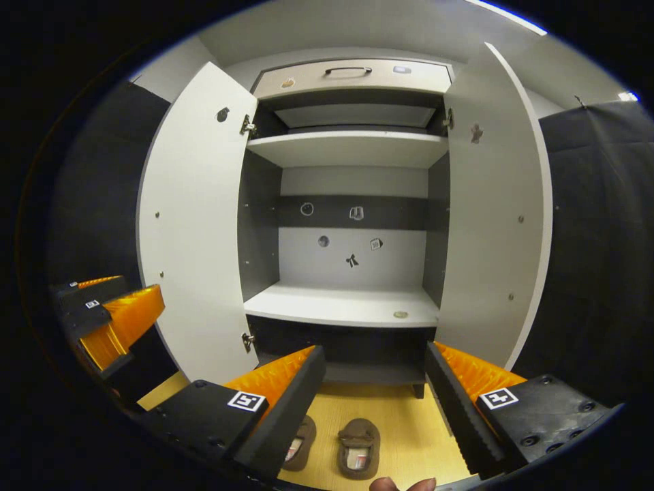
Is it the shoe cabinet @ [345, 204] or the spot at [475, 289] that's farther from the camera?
Between the shoe cabinet @ [345, 204] and the spot at [475, 289], the object deeper in the scene is the shoe cabinet @ [345, 204].
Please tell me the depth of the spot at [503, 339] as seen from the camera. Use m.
Looking through the camera, the spot at [503, 339] is about 0.169 metres away.
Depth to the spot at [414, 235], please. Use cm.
Measured from the camera, the spot at [414, 235] is 67.3 centimetres away.
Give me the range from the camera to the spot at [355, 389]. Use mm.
The spot at [355, 389] is at a depth of 530 millimetres.
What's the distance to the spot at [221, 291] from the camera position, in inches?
The estimated depth of the spot at [221, 291] from the camera is 16.4 inches.
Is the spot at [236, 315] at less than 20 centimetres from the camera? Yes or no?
No
